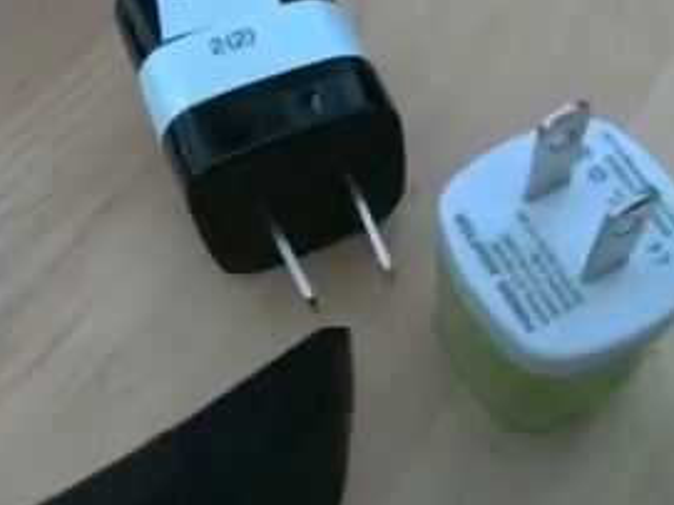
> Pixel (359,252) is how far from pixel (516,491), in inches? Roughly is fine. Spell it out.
two inches
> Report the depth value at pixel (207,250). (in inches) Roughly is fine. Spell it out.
five inches
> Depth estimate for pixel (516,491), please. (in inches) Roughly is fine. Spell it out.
five inches
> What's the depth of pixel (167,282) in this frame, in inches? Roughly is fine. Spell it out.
five inches
